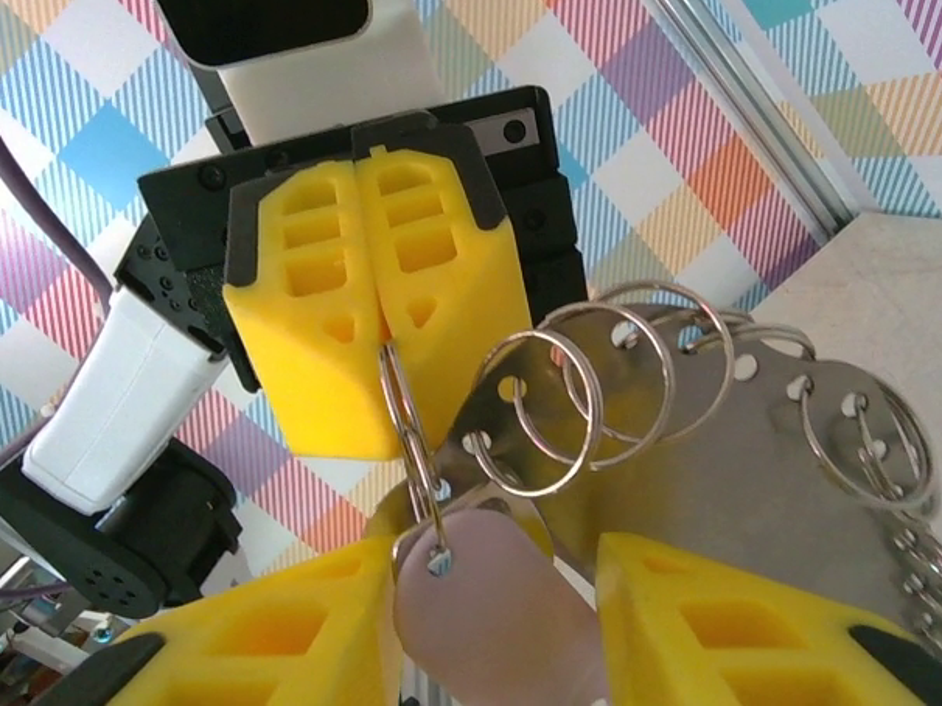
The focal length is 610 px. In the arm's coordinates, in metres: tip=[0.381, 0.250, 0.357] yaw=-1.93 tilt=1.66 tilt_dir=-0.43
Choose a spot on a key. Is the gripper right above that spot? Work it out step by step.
Key: at (495, 615)
Spot straight below the gripper: (499, 565)
Offset right in the image ≈ -0.001 m
Offset up in the image ≈ -0.009 m
Image right, in the arm's axes = (cos(yaw), sin(yaw)) = (cos(-1.93), sin(-1.93)) = (-0.352, -0.936)
Image up, in the arm's axes = (-sin(yaw), cos(yaw)) = (0.936, -0.352)
Move = offset right × image right + offset up × image up = -0.001 × (-0.352, -0.936) + (-0.009) × (0.936, -0.352) = (-0.008, 0.004) m
New position = tip + move = (0.381, 0.250) + (-0.008, 0.004) = (0.373, 0.254) m
Length of the move = √((-0.008)² + 0.004²) = 0.009 m
Lined up (within 0.02 m)? 0.009 < 0.02, so yes
